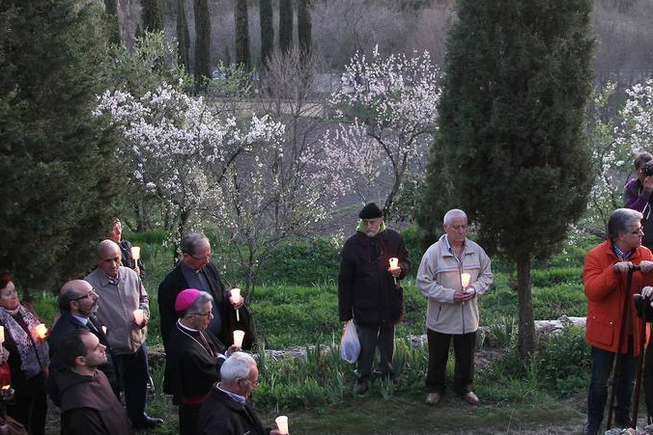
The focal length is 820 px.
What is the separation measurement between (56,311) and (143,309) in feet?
12.2

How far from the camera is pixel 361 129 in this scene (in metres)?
21.7

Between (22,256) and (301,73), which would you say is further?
(301,73)

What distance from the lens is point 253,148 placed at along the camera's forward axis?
1677 centimetres

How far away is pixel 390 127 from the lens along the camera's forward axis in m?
18.4

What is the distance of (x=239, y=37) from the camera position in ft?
131

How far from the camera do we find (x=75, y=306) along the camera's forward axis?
19.2ft

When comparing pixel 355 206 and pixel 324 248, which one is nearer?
pixel 324 248

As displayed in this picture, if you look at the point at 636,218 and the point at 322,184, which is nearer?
the point at 636,218

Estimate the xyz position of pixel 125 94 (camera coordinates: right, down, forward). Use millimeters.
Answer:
(-3723, -2305, 15484)

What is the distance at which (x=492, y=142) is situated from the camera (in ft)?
25.7

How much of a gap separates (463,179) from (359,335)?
6.09ft

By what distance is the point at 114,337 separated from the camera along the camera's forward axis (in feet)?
23.1

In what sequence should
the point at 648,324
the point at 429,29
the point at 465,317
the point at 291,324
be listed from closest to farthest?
the point at 648,324, the point at 465,317, the point at 291,324, the point at 429,29

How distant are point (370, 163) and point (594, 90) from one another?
1150 cm

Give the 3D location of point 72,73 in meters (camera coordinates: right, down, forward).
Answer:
(-2.47, -1.41, 8.18)

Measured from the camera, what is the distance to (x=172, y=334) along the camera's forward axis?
5.62 metres

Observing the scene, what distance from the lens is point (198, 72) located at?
38.2m

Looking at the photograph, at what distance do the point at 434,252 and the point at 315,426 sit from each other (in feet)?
5.90

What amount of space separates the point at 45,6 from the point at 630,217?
5761 millimetres

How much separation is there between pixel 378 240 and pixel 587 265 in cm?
199

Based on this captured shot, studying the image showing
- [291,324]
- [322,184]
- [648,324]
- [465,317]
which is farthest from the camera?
[322,184]

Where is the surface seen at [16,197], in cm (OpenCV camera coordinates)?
(-283, -19, 772)
